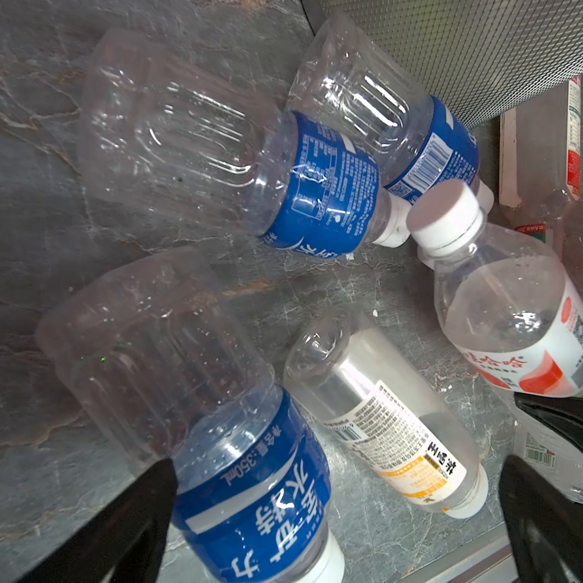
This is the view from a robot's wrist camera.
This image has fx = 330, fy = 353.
In this photo, the way the blue-labelled bottle located at [248, 485] must go, left or right, to reach the white-and-orange bottle located at [384, 429] is right.
The vertical direction in the image that takes the gripper away from the blue-labelled bottle located at [248, 485] is up.
